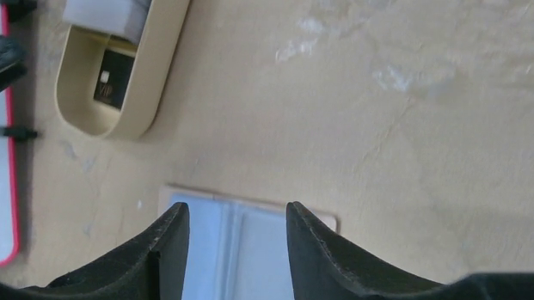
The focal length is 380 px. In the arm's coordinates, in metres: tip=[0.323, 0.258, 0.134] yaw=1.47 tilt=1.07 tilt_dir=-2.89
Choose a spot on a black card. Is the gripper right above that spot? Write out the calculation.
Black card: at (113, 76)
Spot straight below the gripper: (335, 204)
Error right in the image ≈ -0.213 m
Error up in the image ≈ 0.122 m
Image right, in the arm's axes = (cos(yaw), sin(yaw)) = (cos(1.47), sin(1.47)) = (0.101, 0.995)
Image up, in the arm's axes = (-sin(yaw), cos(yaw)) = (-0.995, 0.101)
Move = error right * image right + error up * image up = -0.213 * (0.101, 0.995) + 0.122 * (-0.995, 0.101) = (-0.143, -0.200) m
Goal = tip + move = (0.323, 0.258) + (-0.143, -0.200) = (0.180, 0.058) m
Distance to move = sqrt((-0.143)^2 + (-0.200)^2) = 0.246 m
Lined up (within 0.02 m)? 0.246 >= 0.02, so no
